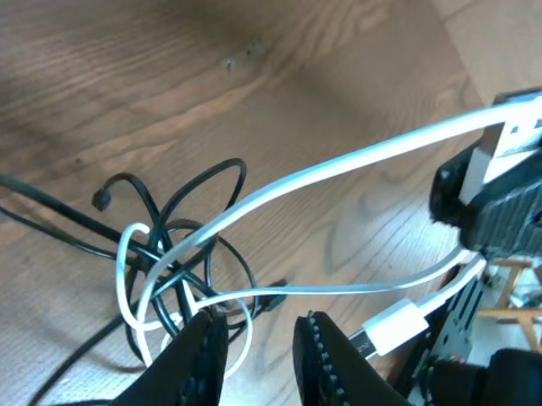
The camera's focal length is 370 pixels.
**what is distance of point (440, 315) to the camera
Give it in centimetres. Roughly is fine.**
Maybe 51 centimetres.

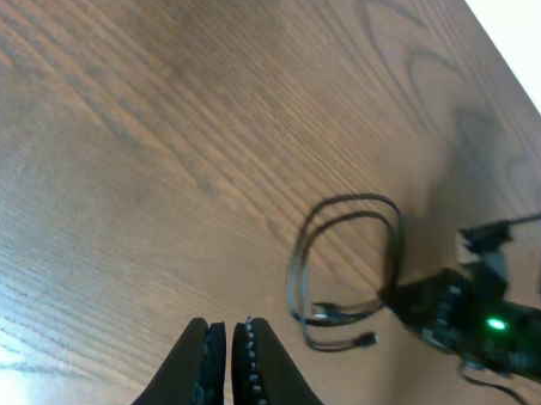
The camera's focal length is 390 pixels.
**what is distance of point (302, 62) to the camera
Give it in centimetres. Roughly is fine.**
Maybe 37 centimetres.

